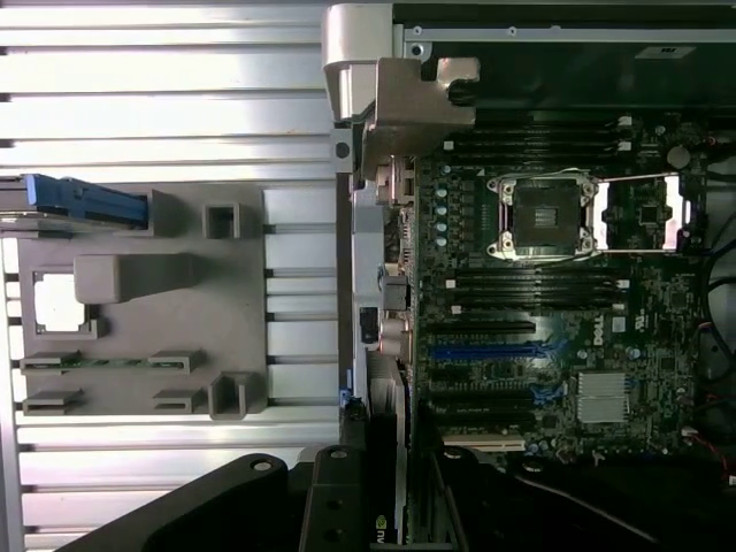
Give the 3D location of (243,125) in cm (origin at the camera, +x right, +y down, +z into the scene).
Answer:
(-11.0, -13.8, 39.9)

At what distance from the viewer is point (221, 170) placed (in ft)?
1.318

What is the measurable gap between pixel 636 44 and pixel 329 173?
0.796ft

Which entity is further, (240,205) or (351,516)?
(240,205)

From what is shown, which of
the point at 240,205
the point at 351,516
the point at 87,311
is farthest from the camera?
the point at 87,311

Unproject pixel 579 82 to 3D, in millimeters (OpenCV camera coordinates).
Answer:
(152, -143, 323)

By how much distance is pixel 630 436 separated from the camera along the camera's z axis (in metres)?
0.403

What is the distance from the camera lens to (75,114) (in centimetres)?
39.8

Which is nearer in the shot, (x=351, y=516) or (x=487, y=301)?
(x=351, y=516)

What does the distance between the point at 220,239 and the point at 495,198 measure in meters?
0.242

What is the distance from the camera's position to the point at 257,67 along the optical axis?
0.396 meters

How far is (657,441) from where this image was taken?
403mm

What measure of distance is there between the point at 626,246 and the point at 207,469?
0.426 m

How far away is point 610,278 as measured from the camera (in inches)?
15.38

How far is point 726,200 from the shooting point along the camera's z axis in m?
0.397

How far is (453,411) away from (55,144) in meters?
0.427

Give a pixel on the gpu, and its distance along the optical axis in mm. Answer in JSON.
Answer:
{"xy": [382, 484], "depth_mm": 129}

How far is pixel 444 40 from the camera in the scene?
236mm
